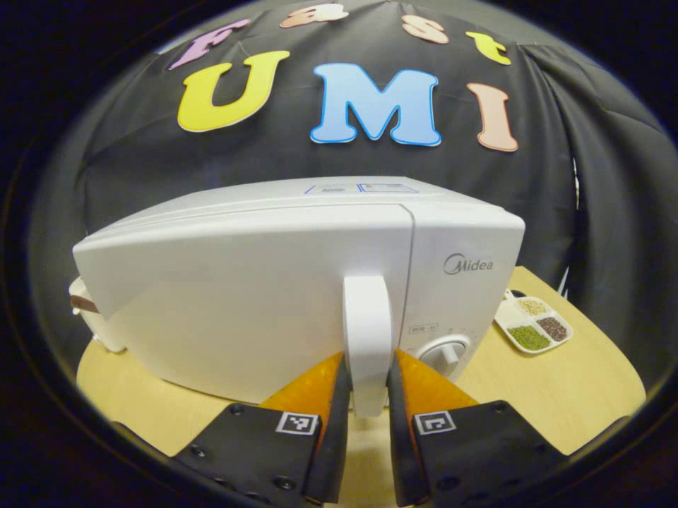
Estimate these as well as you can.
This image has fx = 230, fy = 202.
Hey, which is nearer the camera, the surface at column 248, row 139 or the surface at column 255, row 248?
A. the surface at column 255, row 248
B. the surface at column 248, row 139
A

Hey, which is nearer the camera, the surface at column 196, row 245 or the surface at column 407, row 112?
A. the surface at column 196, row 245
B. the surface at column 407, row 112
A

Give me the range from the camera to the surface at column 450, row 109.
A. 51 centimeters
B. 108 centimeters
A

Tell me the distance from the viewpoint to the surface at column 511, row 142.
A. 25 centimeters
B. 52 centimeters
B

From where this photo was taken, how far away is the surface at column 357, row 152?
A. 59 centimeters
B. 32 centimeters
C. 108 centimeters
A

